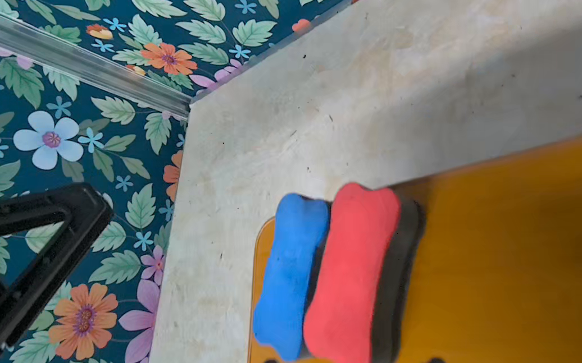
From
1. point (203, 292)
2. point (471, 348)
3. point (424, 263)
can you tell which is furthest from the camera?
point (203, 292)

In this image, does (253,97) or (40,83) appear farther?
(40,83)

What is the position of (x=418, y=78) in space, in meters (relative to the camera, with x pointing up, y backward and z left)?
(0.095, -0.354, -0.127)

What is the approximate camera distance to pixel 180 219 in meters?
0.665

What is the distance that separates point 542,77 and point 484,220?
196 millimetres

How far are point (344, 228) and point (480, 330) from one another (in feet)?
0.208

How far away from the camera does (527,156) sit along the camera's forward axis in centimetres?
13.0

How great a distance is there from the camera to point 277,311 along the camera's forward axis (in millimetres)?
183

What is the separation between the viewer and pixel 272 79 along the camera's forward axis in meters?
0.553

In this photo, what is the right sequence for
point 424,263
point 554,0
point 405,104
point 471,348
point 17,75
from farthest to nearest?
point 17,75 → point 405,104 → point 554,0 → point 424,263 → point 471,348

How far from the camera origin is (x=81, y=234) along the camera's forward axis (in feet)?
0.604

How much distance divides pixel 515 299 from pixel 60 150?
731 millimetres

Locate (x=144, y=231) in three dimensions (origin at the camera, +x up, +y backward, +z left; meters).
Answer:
(-0.085, -0.752, 0.266)

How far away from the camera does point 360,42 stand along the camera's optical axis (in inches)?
16.84

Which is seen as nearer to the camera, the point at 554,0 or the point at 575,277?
the point at 575,277

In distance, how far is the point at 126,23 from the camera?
61.1cm

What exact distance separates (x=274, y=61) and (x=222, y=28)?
0.103 m

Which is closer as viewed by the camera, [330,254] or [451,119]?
[330,254]

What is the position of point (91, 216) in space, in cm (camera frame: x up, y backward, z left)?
(-1.4, -18.8, 9.0)

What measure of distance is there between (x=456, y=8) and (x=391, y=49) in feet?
0.246

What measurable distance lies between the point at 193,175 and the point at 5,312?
1.676 ft

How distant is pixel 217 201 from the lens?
0.587 meters

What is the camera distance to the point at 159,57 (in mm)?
686
